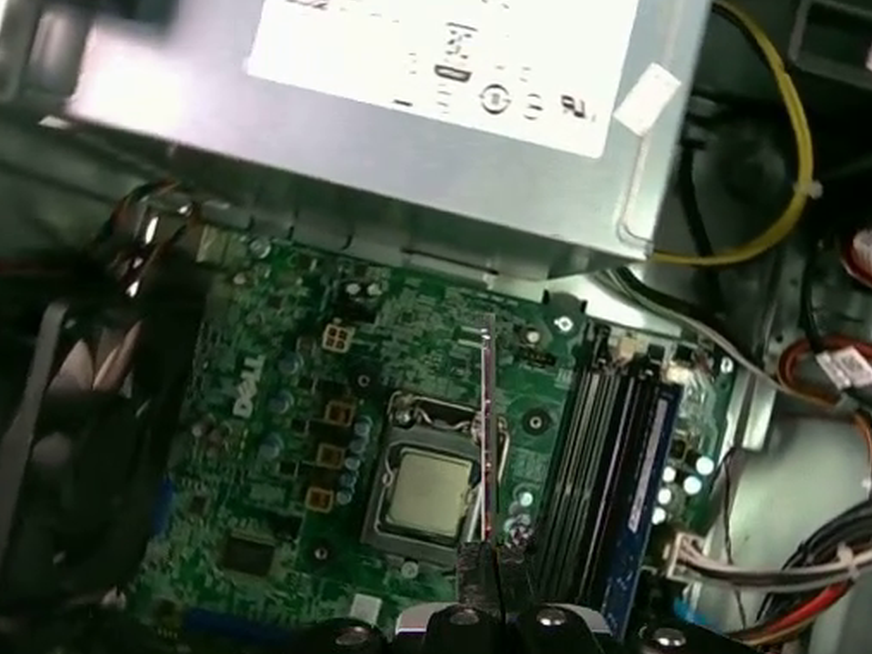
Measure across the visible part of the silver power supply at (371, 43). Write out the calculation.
Real size ≈ 11.3 cm
Endpoints: (172, 9), (683, 98)
Size in pixels = √((683 − 172)² + (98 − 9)²) = 519 px
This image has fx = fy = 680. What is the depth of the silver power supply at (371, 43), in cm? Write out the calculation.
Depth = focal length × real size / size in pixels = 680 × 11.3 / 519 = 14.8 cm
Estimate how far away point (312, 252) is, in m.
0.29
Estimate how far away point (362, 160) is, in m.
0.15
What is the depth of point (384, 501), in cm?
28.4
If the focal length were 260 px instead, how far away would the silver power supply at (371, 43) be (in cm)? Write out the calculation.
Depth = focal length × real size / size in pixels = 260 × 11.3 / 519 = 5.7 cm
